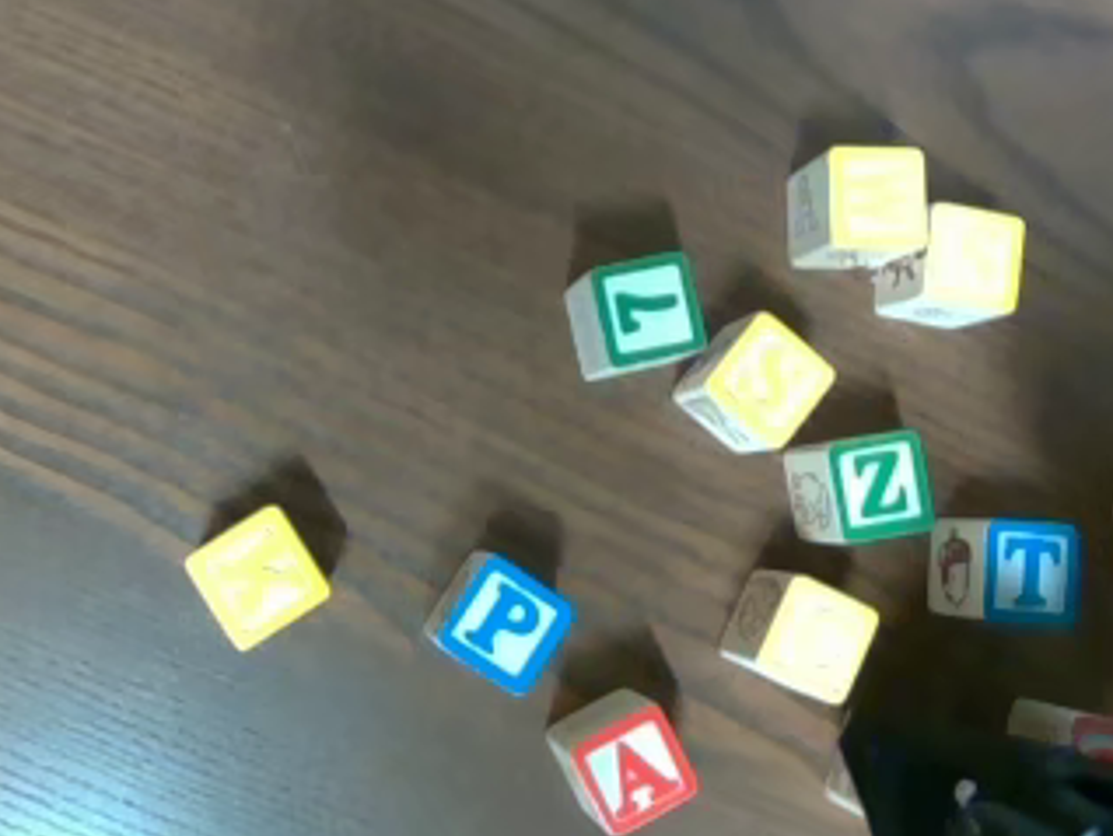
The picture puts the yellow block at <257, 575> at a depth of 316 mm.
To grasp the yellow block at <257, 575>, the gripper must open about 30 mm.
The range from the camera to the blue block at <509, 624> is 323 mm.
